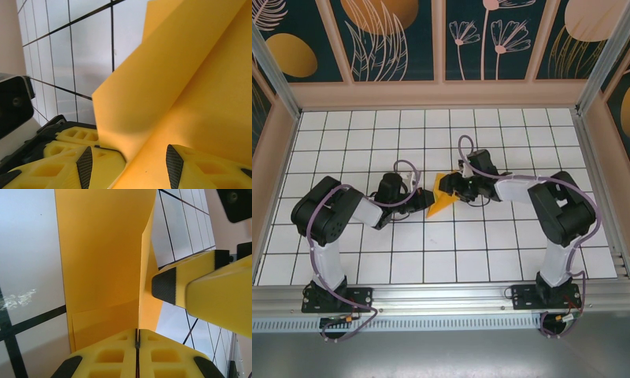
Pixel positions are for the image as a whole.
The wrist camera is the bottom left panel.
Q: fingertip offset to the faint scuff @ <16, 299> in gripper frame?
Approximately 2.0 inches to the left, 1.2 inches up and 0.3 inches back.

